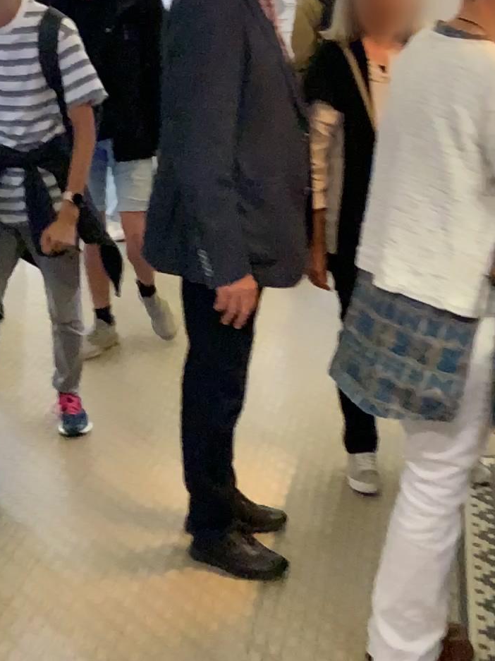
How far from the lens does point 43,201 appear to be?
3430 mm

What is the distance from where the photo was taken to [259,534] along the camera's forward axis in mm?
3154

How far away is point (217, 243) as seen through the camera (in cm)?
257

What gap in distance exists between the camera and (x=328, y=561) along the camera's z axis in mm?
3064

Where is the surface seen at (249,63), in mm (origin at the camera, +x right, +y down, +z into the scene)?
(6, -601, 2581)

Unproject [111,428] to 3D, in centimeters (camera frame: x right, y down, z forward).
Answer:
(-47, 34, 390)

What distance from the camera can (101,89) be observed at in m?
3.54

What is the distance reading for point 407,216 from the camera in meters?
2.16

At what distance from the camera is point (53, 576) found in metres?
2.97

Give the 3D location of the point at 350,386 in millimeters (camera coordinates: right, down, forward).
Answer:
(213, 116, 2325)

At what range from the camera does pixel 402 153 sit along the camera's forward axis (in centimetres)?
215

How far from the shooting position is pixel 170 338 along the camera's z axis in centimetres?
468
